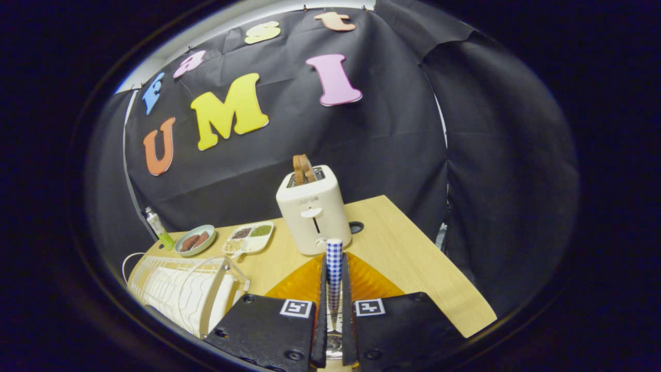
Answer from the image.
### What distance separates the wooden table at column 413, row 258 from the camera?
25.2 cm

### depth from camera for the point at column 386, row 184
63.5 cm

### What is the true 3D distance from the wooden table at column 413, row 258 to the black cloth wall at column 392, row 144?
48.4 cm

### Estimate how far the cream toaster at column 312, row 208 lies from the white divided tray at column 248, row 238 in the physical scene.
28.9 cm

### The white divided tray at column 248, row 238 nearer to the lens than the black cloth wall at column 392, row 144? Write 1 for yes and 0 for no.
1

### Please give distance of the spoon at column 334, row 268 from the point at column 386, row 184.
56.6 cm

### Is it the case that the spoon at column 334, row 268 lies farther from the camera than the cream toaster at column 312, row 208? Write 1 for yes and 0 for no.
0

